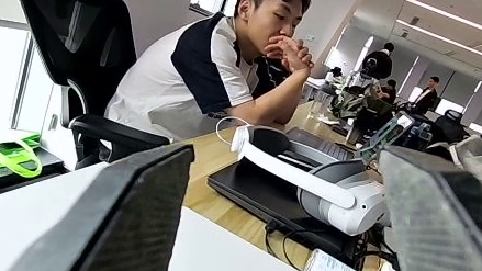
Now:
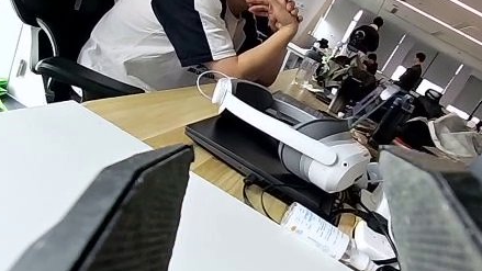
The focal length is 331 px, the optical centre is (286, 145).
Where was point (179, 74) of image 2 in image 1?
[200, 119]
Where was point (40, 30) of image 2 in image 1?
[69, 88]
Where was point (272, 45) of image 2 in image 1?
[287, 88]
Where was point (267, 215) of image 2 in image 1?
[290, 263]
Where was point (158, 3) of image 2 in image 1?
[177, 58]
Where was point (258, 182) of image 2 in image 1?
[279, 228]
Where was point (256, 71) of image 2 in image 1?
[273, 113]
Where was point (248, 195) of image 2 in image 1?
[270, 243]
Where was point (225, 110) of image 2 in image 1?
[244, 158]
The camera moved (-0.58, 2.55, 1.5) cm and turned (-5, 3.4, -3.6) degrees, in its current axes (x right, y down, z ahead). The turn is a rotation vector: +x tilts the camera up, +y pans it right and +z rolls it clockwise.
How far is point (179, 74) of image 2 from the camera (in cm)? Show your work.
Same point in image 1: (200, 119)
Lens distortion: small
Corrected for the turn = (200, 119) rotated by (5, -3.4, 3.6) degrees = (180, 83)
Shift in y = 83 - 74 = 9 px, too small to triangulate
Depth by eye ≈ 94.9 cm
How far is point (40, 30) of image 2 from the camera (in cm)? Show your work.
Same point in image 1: (69, 88)
Lens distortion: small
Corrected for the turn = (69, 88) rotated by (5, -3.4, 3.6) degrees = (40, 39)
Shift in y = 39 - 30 = 9 px, too small to triangulate
Depth by eye ≈ 99.5 cm
